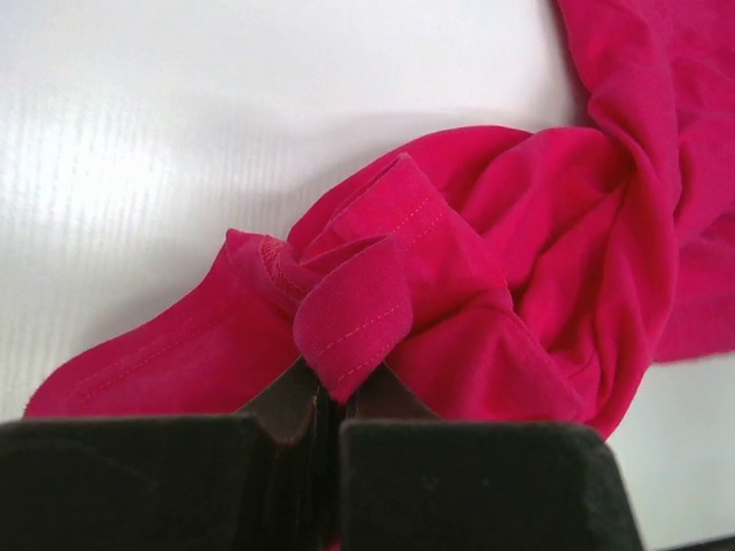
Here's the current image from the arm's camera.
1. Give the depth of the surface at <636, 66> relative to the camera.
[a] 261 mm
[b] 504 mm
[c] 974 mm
[a]
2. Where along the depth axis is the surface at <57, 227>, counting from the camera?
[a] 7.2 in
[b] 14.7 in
[a]
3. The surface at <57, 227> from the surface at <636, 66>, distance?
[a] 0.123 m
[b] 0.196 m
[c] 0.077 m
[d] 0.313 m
[d]
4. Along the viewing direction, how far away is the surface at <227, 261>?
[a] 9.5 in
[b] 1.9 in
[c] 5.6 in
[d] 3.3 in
[c]
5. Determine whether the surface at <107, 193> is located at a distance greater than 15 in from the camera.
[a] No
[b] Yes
[a]
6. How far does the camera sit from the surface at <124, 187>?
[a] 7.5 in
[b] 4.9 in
[a]
